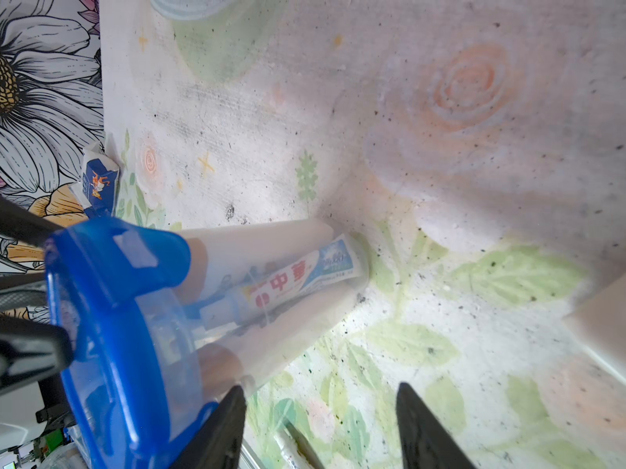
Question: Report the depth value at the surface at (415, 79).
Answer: 15.0 centimetres

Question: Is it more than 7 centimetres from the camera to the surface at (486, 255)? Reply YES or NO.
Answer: YES

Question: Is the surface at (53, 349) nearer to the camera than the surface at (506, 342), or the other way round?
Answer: The surface at (53, 349)

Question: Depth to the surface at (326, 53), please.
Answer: 18.2 centimetres

